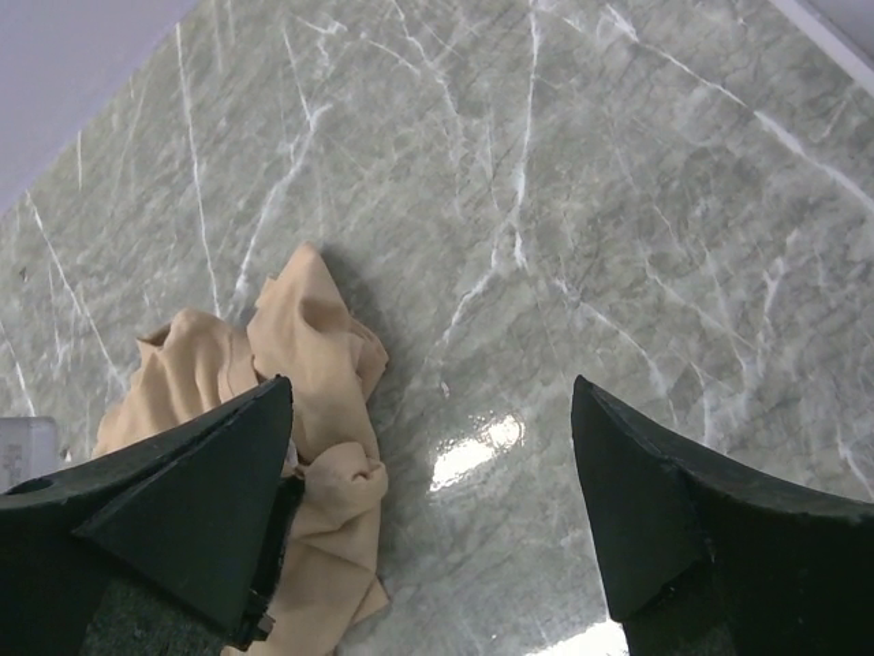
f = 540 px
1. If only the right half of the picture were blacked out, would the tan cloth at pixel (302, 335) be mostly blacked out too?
no
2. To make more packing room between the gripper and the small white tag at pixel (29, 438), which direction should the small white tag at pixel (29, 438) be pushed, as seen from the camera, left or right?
left
